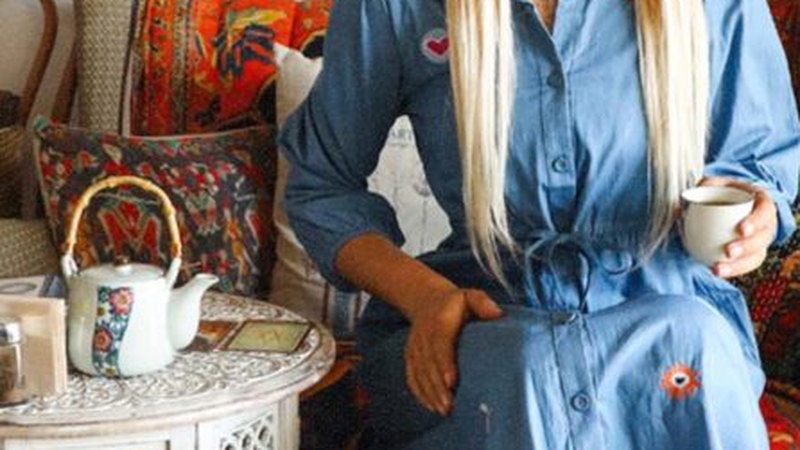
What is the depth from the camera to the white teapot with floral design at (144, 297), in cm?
171.1
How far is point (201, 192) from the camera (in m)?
2.40
